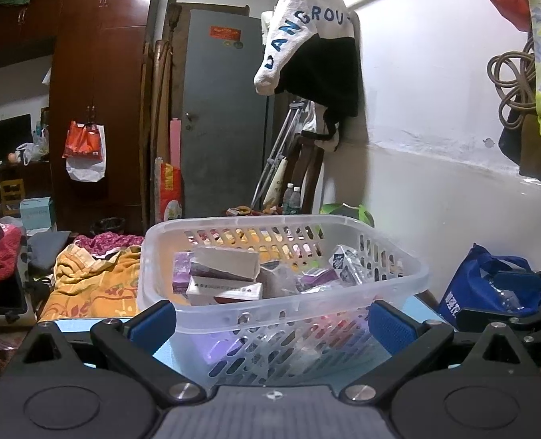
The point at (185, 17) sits 216.0 cm from the camera.
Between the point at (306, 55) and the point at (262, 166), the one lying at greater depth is the point at (262, 166).
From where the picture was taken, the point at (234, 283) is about 27.8 cm away.
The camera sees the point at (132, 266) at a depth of 97.0 cm.
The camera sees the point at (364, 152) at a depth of 123.6 cm.
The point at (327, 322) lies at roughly 25.6 cm from the camera.
